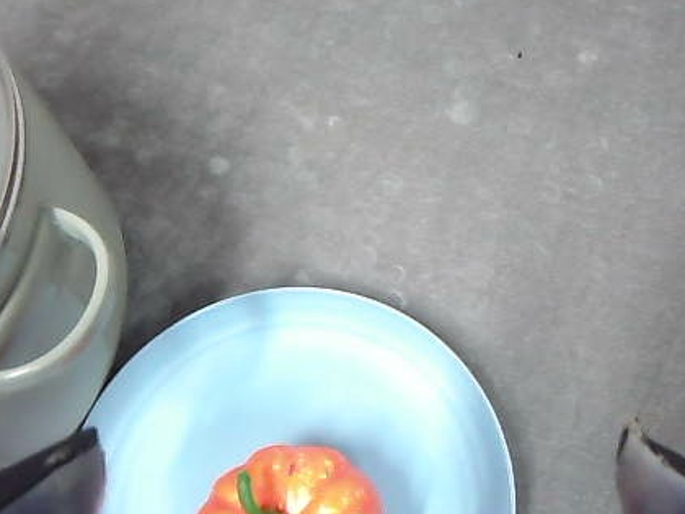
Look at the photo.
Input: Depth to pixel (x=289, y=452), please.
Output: roughly 299 mm
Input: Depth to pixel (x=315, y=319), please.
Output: roughly 367 mm
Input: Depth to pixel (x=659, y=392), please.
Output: roughly 356 mm
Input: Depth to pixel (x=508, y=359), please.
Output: roughly 368 mm
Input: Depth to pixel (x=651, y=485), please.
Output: roughly 113 mm
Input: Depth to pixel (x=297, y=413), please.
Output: roughly 359 mm
